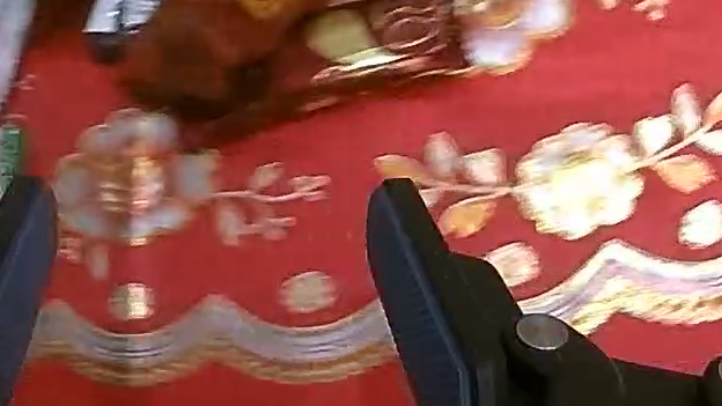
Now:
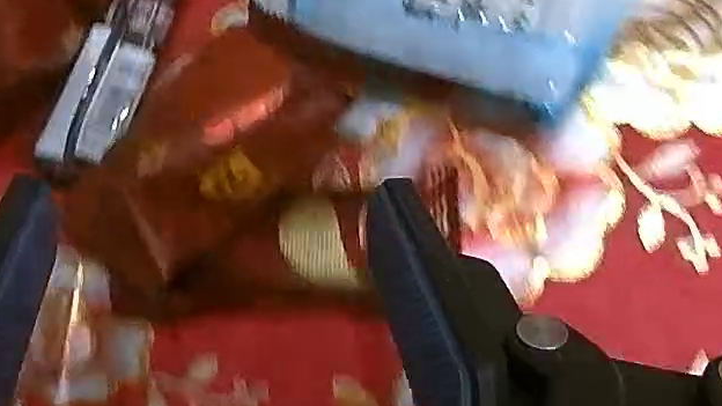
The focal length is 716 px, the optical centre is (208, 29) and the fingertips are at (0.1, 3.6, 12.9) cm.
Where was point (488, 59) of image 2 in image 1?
out of view
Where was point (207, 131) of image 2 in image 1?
out of view
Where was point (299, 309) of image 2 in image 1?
[342, 102]
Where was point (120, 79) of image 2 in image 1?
out of view
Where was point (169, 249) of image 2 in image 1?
[233, 46]
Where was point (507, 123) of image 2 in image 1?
out of view
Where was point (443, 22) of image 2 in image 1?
out of view
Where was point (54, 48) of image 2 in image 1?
out of view
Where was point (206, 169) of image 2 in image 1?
out of view
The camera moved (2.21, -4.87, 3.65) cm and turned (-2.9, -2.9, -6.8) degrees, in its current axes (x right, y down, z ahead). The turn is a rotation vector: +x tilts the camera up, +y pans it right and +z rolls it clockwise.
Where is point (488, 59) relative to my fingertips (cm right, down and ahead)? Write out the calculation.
In image 1: out of view, so can't triangulate
Depth ≈ 14.4 cm
Right of the camera ≈ 6.0 cm
Down from the camera ≈ 0.6 cm
From the fingertips = (right, down, depth) - fingertips = (6.0, 0.6, 14.4) - (0.1, 3.6, 12.9) = (5.9, -3.0, 1.5) cm
If I closed now, would that point be between the fingertips? no
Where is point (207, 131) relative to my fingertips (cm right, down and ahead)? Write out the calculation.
In image 1: out of view, so can't triangulate
Depth ≈ 15.2 cm
Right of the camera = (x - centre x) × depth / focal length = (207 - 208) × 15.2 / 716 = 0.0 cm
Down from the camera = (y - centre y) × depth / focal length = (131 - 29) × 15.2 / 716 = 2.2 cm
From the fingertips = (right, down, depth) - fingertips = (0.0, 2.2, 15.2) - (0.1, 3.6, 12.9) = (-0.1, -1.4, 2.3) cm
If I closed now, would that point be between the fingertips? no
